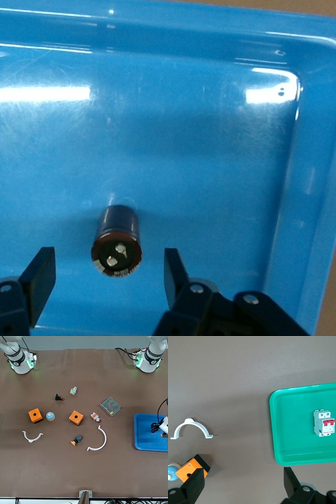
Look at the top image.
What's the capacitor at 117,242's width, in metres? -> Somewhere near 0.026 metres.
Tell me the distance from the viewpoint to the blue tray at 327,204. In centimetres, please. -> Its depth is about 17.9 centimetres.
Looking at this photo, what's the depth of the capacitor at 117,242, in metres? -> It's about 0.160 metres away.
